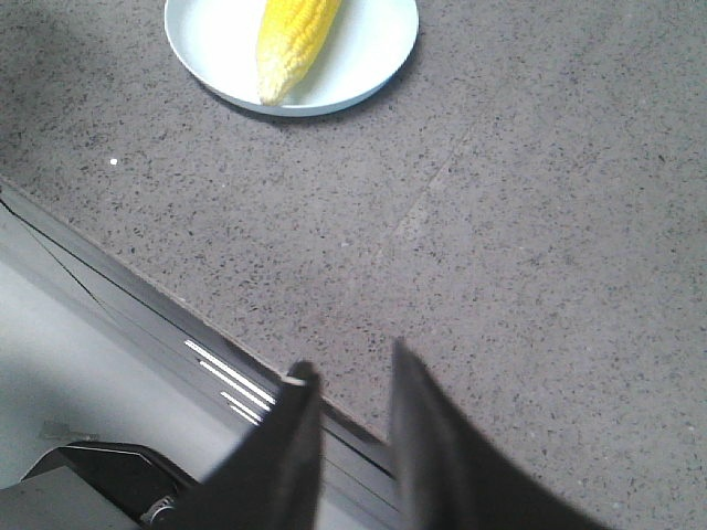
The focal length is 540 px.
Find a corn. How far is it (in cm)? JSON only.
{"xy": [295, 27], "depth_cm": 35.8}
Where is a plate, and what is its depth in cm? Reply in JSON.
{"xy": [212, 33], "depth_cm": 40.9}
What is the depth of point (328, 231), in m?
0.34
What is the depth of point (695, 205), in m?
0.37
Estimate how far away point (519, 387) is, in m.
0.31
